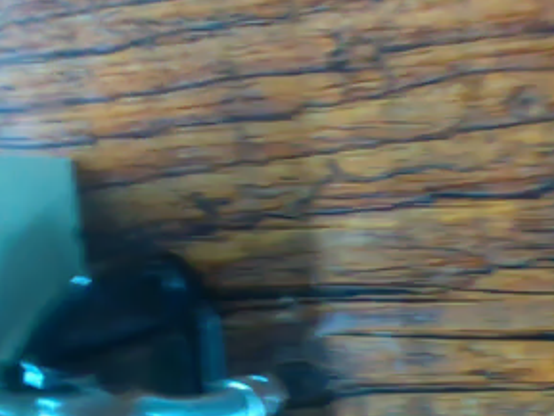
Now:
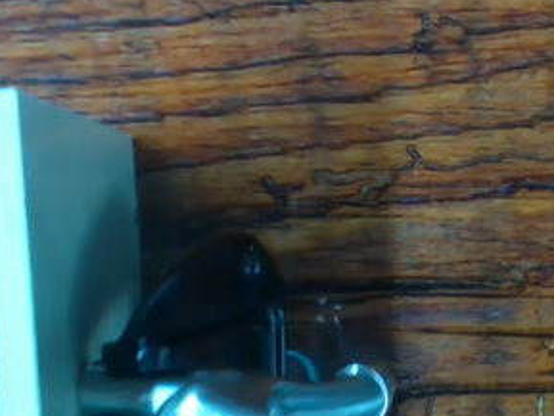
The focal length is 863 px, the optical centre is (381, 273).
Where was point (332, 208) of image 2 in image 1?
[259, 220]
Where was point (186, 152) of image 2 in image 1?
[121, 173]
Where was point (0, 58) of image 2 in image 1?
out of view
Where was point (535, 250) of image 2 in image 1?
[457, 256]
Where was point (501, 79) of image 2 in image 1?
[415, 94]
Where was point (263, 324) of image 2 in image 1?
[187, 333]
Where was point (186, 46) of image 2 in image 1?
[114, 74]
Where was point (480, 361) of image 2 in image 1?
[408, 362]
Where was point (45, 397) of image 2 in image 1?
out of view
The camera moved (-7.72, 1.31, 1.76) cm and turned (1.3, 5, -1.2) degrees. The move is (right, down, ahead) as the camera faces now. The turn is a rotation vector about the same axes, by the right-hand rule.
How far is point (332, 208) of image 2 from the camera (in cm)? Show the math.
Same point in image 1: (259, 220)
Lens distortion: small
Corrected for the turn = (259, 220) rotated by (-1.3, -5, 1.2) degrees = (182, 236)
Shift in x = 182 − 332 = -150 px
Pixels from centre = 182 − 381 = -199 px
Depth = (focal length × move right − pixels from centre × move ahead) ÷ shift = (863 × (-7.72) − (-199) × 1.76) ÷ (-150) = (-6662.36 − (-350.24)) ÷ (-150) = -6312.12 ÷ (-150) = 42.1 cm
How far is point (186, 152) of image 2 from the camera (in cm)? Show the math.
Same point in image 1: (121, 173)
Lens distortion: small
Corrected for the turn = (121, 173) rotated by (-1.3, -5, 1.2) degrees = (39, 184)
Shift in x = 39 − 186 = -147 px
Pixels from centre = 39 − 381 = -342 px
Depth = (focal length × move right − pixels from centre × move ahead) ÷ shift = (863 × (-7.72) − (-342) × 1.76) ÷ (-147) = (-6662.36 − (-601.92)) ÷ (-147) = -6060.44 ÷ (-147) = 41.2 cm
